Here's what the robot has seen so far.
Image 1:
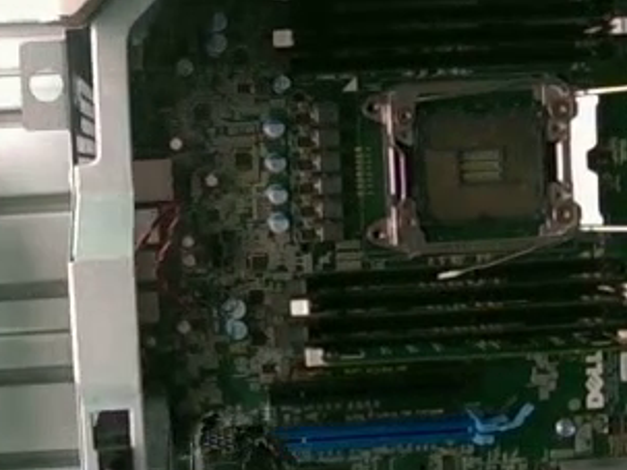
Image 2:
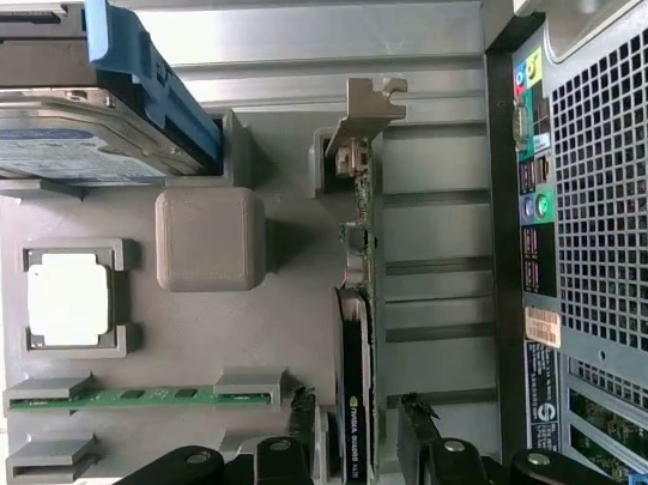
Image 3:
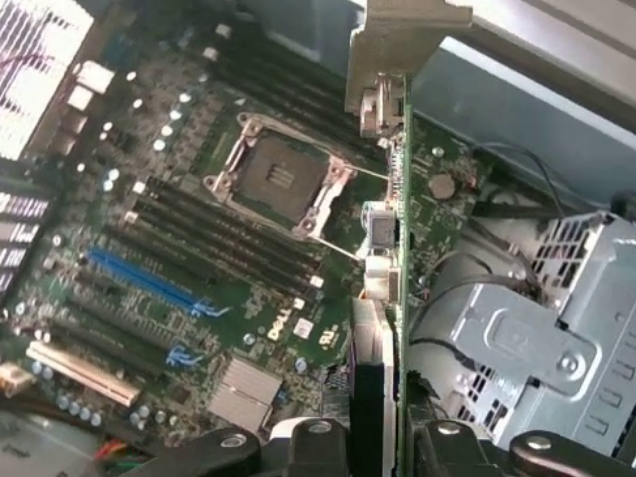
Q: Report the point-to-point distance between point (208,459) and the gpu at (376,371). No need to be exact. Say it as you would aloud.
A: fifty millimetres
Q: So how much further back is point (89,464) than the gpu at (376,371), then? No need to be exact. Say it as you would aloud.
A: two hundred nineteen millimetres
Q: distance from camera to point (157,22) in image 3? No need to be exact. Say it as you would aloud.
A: four hundred six millimetres
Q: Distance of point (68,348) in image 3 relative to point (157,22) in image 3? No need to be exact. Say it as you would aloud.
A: two hundred fifty-nine millimetres
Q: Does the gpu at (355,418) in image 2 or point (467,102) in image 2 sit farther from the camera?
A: point (467,102) in image 2
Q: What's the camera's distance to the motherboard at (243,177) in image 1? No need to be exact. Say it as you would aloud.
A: three hundred fifty-seven millimetres
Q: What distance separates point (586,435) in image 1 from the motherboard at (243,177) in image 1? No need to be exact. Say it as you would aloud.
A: one hundred ninety-seven millimetres
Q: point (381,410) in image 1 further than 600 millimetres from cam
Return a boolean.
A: false
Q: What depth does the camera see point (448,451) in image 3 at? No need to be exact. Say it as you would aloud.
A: ninety-five millimetres
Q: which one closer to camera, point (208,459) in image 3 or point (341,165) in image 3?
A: point (208,459) in image 3
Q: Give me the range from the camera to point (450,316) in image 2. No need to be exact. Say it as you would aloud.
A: two hundred seventy-six millimetres
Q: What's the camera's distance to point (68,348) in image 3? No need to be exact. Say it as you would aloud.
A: four hundred millimetres
